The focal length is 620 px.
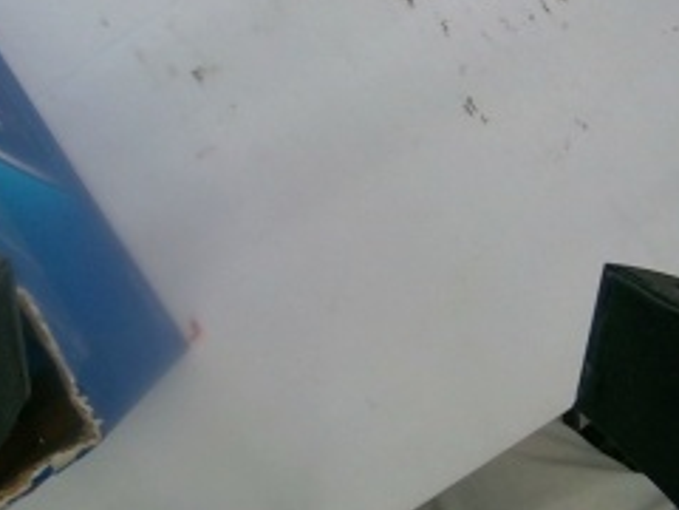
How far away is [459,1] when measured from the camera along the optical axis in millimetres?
336

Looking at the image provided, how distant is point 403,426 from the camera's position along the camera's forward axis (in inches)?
13.06

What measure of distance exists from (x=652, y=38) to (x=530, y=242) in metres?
0.123

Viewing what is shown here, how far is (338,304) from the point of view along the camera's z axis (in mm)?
327

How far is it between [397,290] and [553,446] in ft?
0.820

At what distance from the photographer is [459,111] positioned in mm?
336

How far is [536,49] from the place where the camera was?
0.341 meters

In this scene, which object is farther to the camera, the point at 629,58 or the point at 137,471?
the point at 629,58

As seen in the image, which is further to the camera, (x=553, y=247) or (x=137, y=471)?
(x=553, y=247)

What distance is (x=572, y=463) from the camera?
499 millimetres

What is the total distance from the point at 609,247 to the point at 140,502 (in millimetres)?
282

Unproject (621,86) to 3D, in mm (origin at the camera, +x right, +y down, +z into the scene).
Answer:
(144, -87, 347)

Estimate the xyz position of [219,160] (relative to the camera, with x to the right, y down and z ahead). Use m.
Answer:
(-0.064, -0.050, 0.319)

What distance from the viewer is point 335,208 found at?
0.327m

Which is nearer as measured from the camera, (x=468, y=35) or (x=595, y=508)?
(x=468, y=35)

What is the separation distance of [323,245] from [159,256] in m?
0.087

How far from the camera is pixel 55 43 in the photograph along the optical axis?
1.012ft

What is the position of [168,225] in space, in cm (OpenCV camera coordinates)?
(-9.1, -1.6, 31.5)

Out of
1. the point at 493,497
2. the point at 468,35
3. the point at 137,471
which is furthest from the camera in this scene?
the point at 493,497

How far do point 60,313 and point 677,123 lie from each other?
1.060 feet

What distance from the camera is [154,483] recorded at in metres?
0.314

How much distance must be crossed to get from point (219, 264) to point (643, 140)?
0.757 feet

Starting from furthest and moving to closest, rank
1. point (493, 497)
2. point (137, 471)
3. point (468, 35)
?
1. point (493, 497)
2. point (468, 35)
3. point (137, 471)
